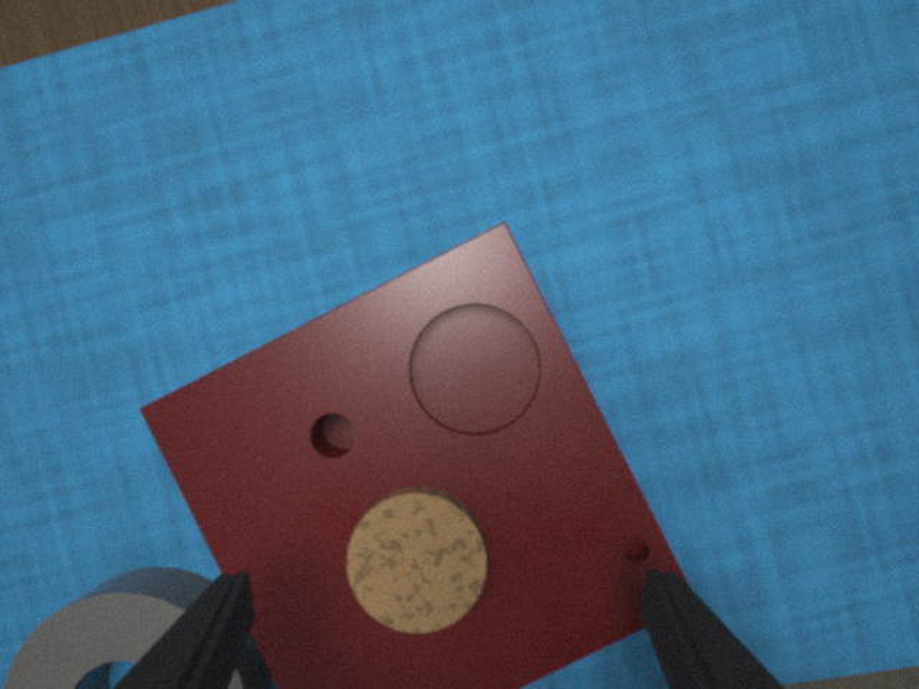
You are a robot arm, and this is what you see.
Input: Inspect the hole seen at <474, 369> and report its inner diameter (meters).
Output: 0.04
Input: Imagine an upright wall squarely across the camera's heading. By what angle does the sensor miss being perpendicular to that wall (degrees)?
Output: 2
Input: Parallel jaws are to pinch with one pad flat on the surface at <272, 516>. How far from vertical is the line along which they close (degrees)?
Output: 0
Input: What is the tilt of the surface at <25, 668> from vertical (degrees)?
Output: 90
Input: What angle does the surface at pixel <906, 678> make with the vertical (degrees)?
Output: 0
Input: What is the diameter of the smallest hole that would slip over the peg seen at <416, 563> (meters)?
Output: 0.04
